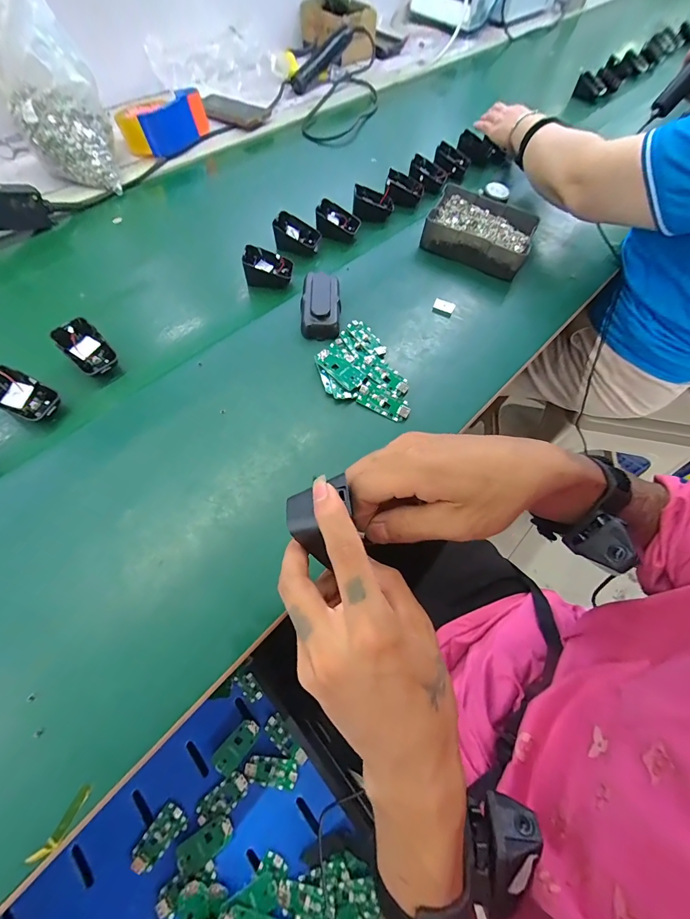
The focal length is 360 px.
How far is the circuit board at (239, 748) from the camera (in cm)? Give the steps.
Edges: (256, 723), (217, 771)
Real size ≈ 7.8 cm
Size in pixels = √((256 - 217)² + (771 - 723)²) = 62 px
Distance from the camera = focal length · real size / size in pixels = 360 · 7.8 / 62 = 45.3 cm
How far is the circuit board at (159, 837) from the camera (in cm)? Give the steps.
Edges: (183, 809), (131, 869)
Real size ≈ 9.2 cm
Size in pixels = √((183 - 131)² + (869 - 809)²) = 79 px
Distance from the camera = focal length · real size / size in pixels = 360 · 9.2 / 79 = 41.9 cm
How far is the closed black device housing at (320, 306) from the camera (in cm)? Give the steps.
Edges: (320, 271), (320, 340)
Real size ≈ 9.2 cm
Size in pixels = 340 - 271 = 69 px
Distance from the camera = focal length · real size / size in pixels = 360 · 9.2 / 69 = 48.0 cm
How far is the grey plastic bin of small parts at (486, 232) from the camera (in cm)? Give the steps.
Edges: (429, 213), (529, 251)
Real size ≈ 17.2 cm
Size in pixels = √((529 - 429)² + (251 - 213)²) = 107 px
Distance from the camera = focal length · real size / size in pixels = 360 · 17.2 / 107 = 57.9 cm
